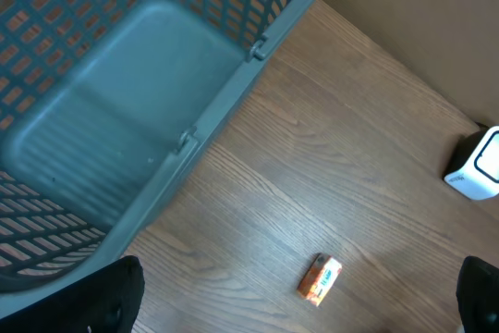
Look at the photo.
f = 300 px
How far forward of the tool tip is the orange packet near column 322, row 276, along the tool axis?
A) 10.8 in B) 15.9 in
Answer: A
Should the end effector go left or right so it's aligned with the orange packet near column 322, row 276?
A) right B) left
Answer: A
